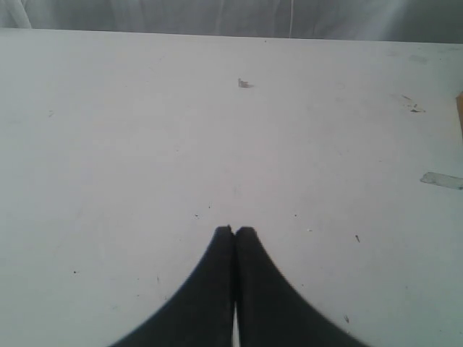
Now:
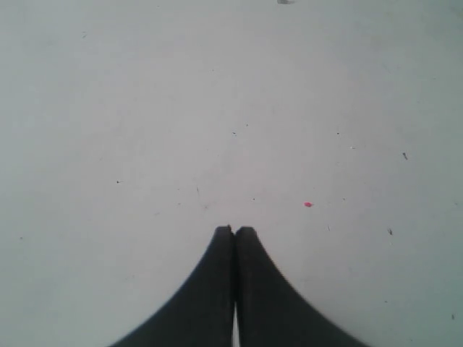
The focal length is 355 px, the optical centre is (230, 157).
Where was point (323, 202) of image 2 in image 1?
hidden
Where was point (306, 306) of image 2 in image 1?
on the gripper
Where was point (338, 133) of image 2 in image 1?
[295, 215]
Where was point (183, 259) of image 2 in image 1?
out of view
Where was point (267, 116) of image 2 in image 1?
[229, 197]
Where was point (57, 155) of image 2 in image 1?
[14, 243]
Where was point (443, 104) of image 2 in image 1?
[389, 186]
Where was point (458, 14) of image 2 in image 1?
[398, 99]
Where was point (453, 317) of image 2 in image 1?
out of view
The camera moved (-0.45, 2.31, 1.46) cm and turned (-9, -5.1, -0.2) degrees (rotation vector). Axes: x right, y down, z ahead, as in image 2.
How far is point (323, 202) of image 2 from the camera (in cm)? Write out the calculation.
Same point in image 1: hidden, so can't triangulate
Estimated depth ≈ 26.0 cm
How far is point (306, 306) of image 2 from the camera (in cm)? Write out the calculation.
Same point in image 1: it moves with the camera, so can't triangulate
Estimated depth ≈ 7.3 cm
